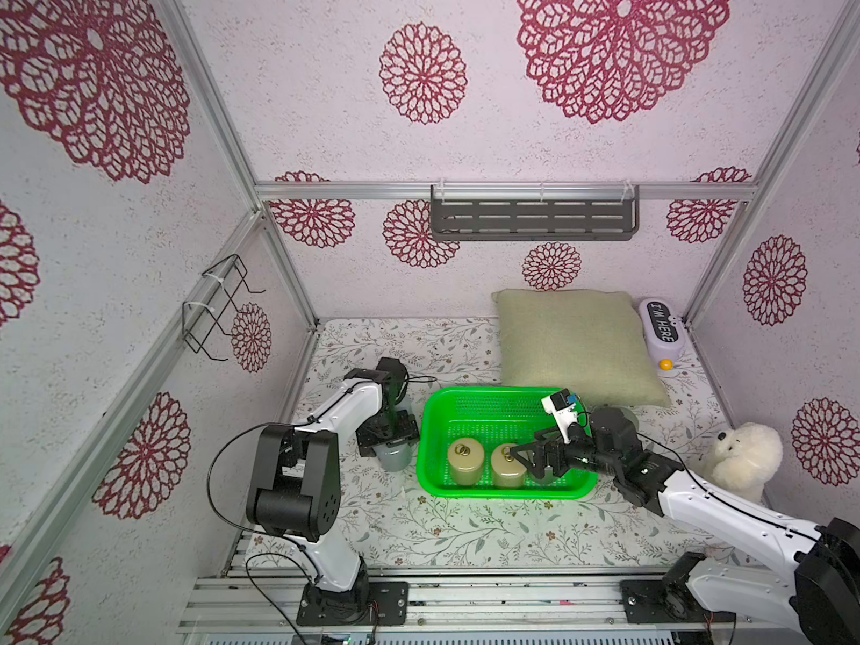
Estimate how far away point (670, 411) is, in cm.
103.2
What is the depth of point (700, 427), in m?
1.005
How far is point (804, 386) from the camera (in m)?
0.844
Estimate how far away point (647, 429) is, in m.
1.004
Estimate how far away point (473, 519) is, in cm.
86.1
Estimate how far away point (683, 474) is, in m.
0.585
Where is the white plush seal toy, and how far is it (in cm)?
(742, 458), 74.0 cm
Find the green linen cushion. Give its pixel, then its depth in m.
(589, 341), 1.009 m
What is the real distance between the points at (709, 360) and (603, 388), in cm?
46.4
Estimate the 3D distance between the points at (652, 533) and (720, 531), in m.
0.352
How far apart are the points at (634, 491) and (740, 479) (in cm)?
27.1
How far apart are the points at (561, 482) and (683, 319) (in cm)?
71.3
